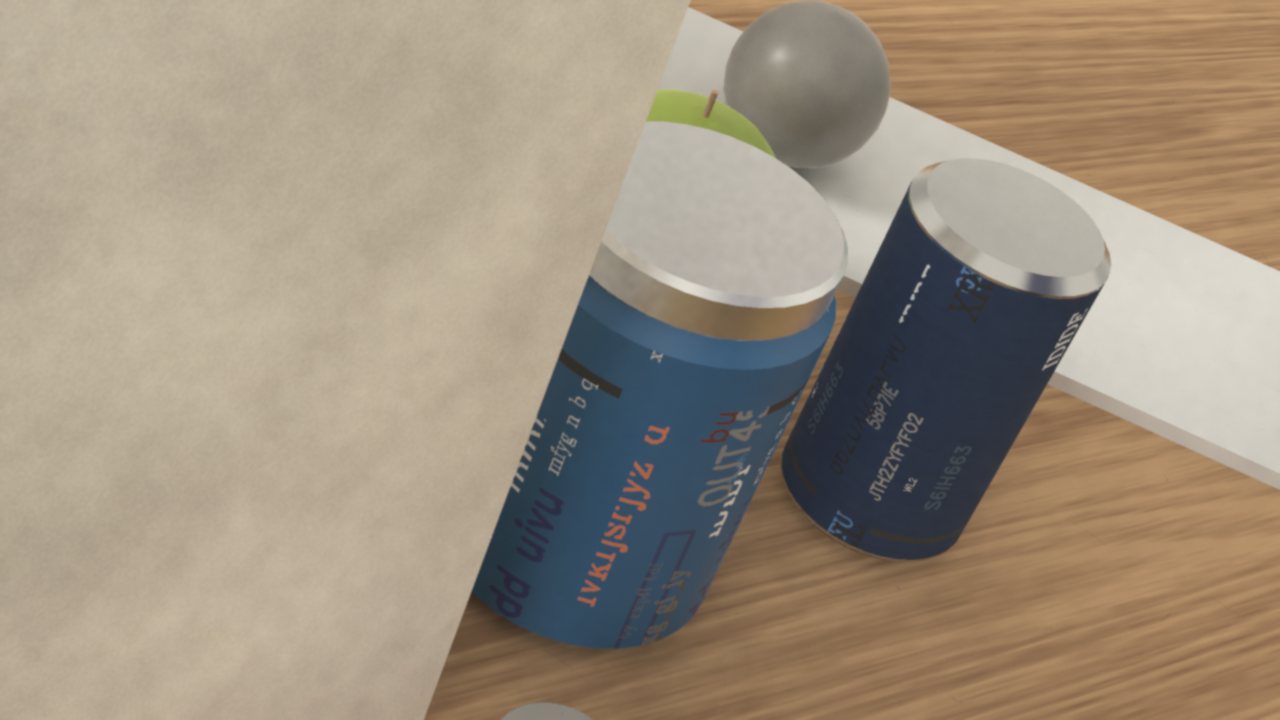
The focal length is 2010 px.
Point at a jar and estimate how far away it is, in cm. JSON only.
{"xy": [666, 392], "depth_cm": 52.0}
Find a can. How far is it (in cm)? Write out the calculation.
Location: (942, 357)
Endpoints: (850, 548), (1036, 176)
Apparent size = √((1036 − 850)² + (548 − 176)²) = 416 px
True size ≈ 13.3 cm
Depth = focal length × true size ÷ apparent size = 2010 × 13.3 ÷ 416 = 64.3 cm
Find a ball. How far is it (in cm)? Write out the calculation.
Location: (809, 82)
Endpoints: (755, 20), (867, 141)
Apparent size = √((867 − 755)² + (141 − 20)²) = 165 px
True size ≈ 6.5 cm
Depth = focal length × true size ÷ apparent size = 2010 × 6.5 ÷ 165 = 79.2 cm
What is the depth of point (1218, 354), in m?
0.810
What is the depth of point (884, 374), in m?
0.618
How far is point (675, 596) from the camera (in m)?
0.578
